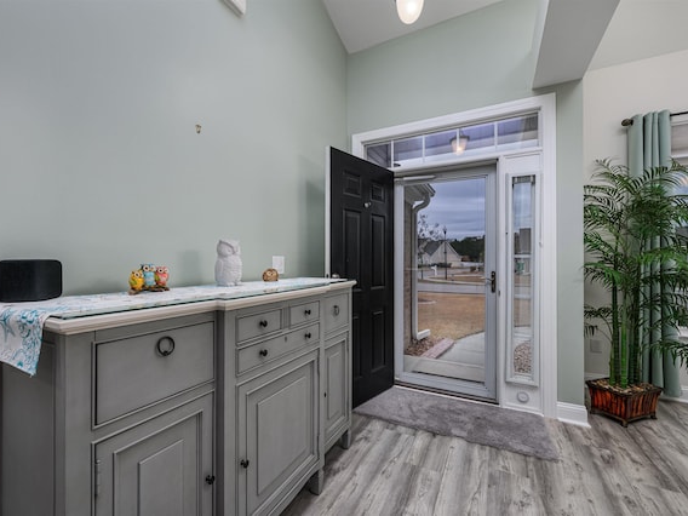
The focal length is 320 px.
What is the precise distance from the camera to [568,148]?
253 cm

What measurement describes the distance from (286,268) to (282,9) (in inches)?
76.2

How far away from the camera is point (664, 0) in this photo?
104 inches

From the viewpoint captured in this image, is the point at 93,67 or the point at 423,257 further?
the point at 423,257

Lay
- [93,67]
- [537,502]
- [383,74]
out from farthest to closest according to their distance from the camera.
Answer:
[383,74] > [537,502] > [93,67]

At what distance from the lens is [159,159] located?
1.48 meters

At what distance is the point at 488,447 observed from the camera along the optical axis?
2142 millimetres

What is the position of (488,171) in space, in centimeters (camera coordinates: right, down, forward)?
(130, -78, 292)

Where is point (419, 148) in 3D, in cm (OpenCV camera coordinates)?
(73, -107, 312)

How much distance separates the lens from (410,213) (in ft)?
10.7

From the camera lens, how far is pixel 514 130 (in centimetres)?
278

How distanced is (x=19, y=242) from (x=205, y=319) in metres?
0.67

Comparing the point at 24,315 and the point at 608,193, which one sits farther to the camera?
the point at 608,193

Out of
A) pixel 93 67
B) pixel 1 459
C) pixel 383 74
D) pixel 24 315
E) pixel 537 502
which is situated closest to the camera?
pixel 24 315

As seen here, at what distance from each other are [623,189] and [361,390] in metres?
2.69

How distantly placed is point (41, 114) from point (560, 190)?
123 inches

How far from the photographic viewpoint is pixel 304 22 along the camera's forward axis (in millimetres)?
2612

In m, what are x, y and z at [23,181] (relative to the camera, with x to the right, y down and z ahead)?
(-1.11, -0.27, 1.04)

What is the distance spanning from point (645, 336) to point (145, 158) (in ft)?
12.8

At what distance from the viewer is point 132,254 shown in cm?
136

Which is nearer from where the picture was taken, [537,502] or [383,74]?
[537,502]

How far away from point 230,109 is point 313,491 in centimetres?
222

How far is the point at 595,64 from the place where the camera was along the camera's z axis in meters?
3.06
